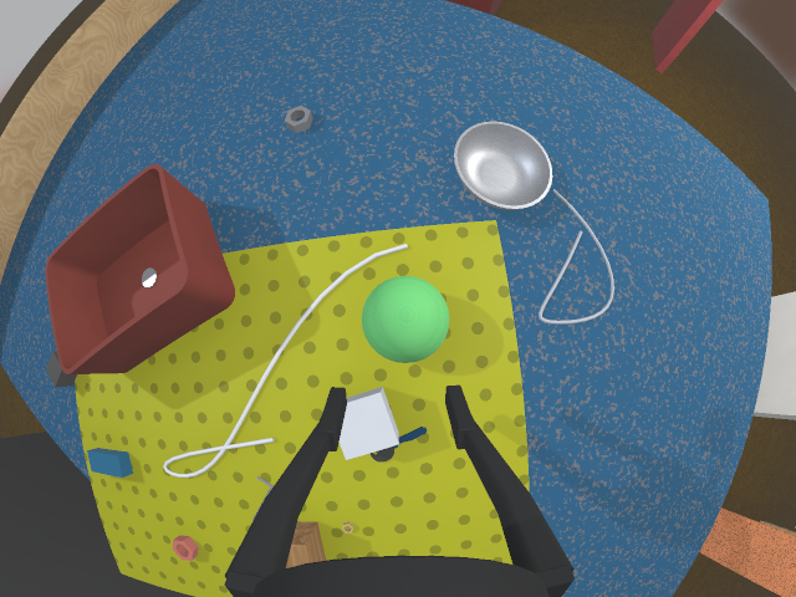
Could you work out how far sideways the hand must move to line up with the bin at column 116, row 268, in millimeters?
319 to the left
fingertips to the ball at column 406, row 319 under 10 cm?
Yes
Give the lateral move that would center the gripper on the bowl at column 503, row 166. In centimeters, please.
11 to the right
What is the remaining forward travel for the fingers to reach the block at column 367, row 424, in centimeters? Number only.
5
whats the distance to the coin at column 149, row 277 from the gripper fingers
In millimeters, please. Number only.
293
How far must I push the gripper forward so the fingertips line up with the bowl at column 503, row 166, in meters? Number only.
0.18
